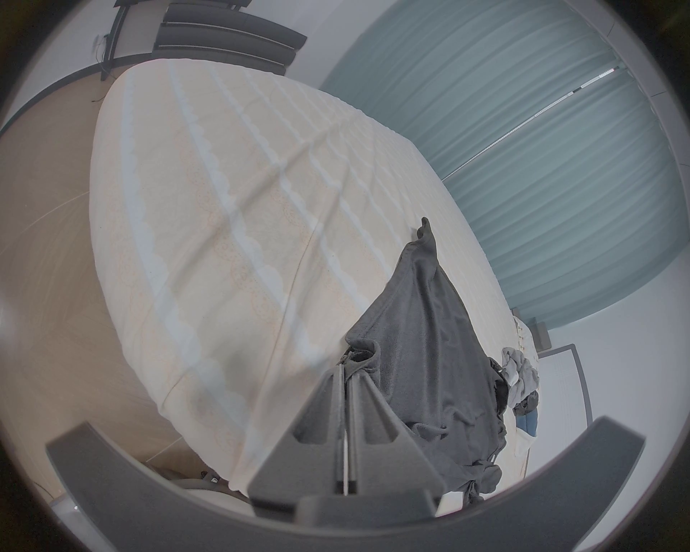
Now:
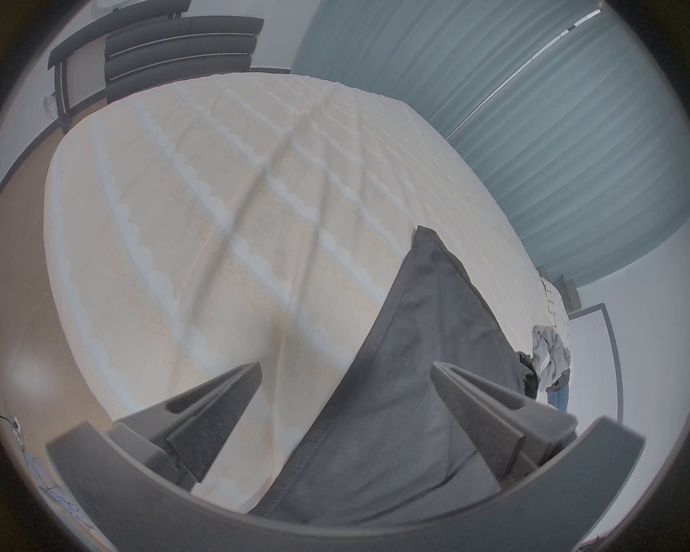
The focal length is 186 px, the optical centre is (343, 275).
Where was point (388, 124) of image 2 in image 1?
[395, 152]
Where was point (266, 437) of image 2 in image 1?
[273, 323]
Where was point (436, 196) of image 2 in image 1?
[426, 213]
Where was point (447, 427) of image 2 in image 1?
[429, 385]
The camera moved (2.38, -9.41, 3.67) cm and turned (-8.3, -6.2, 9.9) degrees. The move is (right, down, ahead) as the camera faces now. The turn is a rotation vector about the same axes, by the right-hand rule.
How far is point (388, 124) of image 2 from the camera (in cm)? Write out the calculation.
Same point in image 1: (395, 152)
Lens distortion: too large to triangulate
Estimated depth: about 44.8 cm
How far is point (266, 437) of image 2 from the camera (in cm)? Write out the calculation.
Same point in image 1: (273, 323)
Lens distortion: too large to triangulate
Estimated depth: about 10.1 cm
